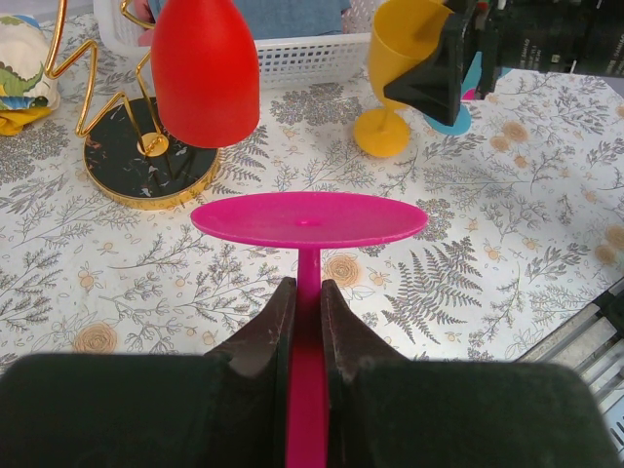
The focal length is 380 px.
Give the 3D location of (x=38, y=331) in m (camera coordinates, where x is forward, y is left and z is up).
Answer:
(0.362, 0.267, -0.090)

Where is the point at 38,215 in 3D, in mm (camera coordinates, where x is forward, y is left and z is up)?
(411, 303, 25)

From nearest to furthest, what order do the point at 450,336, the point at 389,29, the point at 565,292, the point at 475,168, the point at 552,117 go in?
1. the point at 389,29
2. the point at 450,336
3. the point at 565,292
4. the point at 475,168
5. the point at 552,117

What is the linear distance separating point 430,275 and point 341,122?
0.793 ft

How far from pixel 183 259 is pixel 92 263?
94mm

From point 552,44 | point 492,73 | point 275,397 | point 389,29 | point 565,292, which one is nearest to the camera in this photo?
point 275,397

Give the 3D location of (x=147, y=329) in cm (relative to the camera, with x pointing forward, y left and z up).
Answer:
(37.7, 16.7, -9.0)

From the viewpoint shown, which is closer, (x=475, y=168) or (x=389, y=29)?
(x=389, y=29)

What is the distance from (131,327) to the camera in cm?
37.6

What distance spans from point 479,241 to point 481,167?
11.9 cm

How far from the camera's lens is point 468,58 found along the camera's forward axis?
0.300m

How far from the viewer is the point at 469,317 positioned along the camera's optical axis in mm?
429

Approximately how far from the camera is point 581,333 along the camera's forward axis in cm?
44.0

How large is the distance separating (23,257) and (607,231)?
0.712m

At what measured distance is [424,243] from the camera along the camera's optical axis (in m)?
0.463

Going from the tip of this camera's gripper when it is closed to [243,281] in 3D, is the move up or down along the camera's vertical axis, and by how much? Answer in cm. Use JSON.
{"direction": "down", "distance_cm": 2.7}

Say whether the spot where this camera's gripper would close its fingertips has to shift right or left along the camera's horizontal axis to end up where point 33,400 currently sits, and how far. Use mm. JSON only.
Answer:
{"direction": "left", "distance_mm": 20}

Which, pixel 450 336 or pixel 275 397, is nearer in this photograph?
pixel 275 397

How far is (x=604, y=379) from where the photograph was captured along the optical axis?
0.419 metres

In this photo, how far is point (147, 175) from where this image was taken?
0.428m

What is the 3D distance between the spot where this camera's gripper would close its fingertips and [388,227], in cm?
4.6

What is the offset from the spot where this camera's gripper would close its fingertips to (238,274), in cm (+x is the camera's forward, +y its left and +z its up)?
(26.5, 7.9, -2.0)

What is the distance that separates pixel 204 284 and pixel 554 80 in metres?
0.651

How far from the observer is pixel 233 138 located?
307 millimetres

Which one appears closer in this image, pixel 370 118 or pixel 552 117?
pixel 370 118

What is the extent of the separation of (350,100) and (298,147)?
11.9cm

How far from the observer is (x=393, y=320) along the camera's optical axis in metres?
0.416
